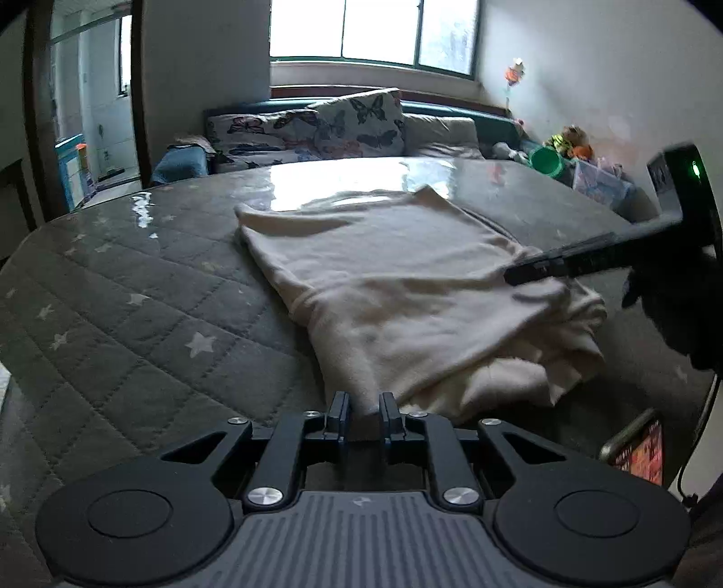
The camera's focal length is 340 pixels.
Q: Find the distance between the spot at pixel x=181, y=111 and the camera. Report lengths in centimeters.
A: 142.0
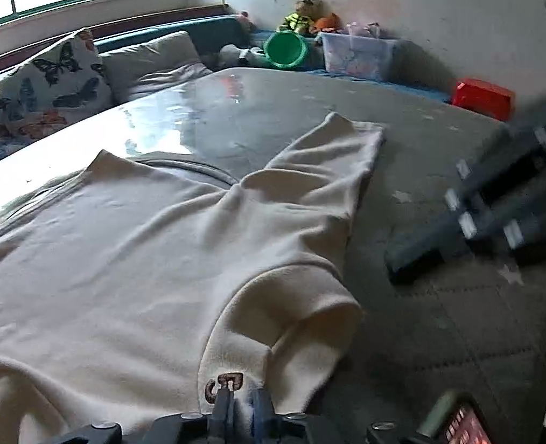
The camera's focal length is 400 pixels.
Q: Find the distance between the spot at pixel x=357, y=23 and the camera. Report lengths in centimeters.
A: 196.4
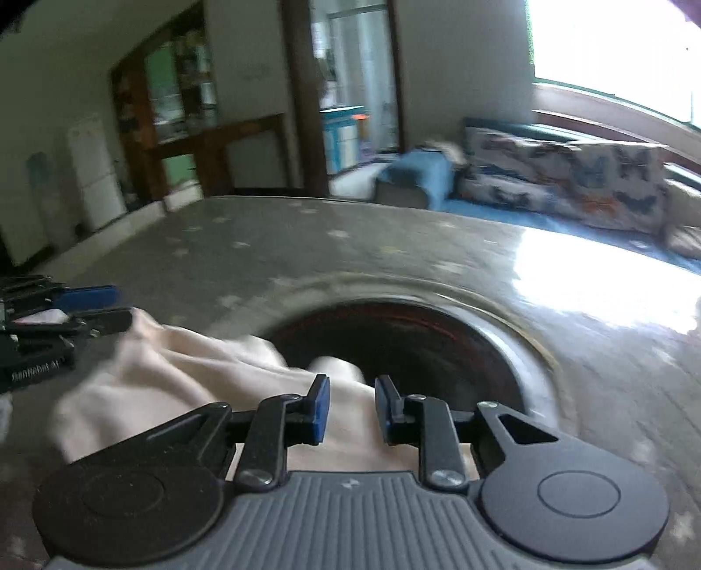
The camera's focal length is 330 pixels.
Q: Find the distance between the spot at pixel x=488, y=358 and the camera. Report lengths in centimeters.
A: 22.9
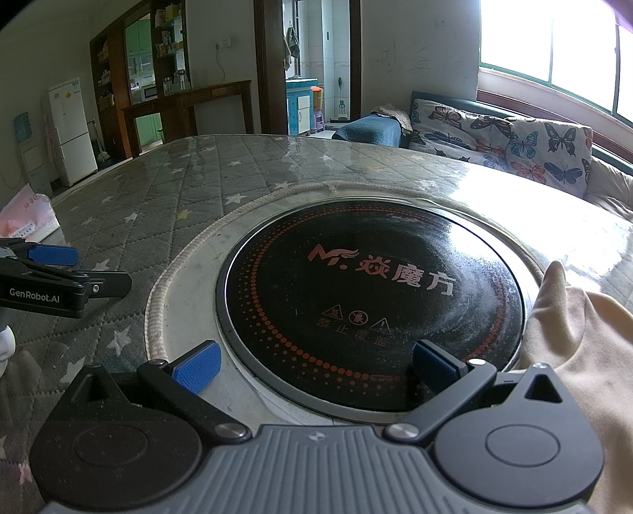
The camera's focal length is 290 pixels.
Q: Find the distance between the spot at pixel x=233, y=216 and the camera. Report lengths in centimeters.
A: 27.6
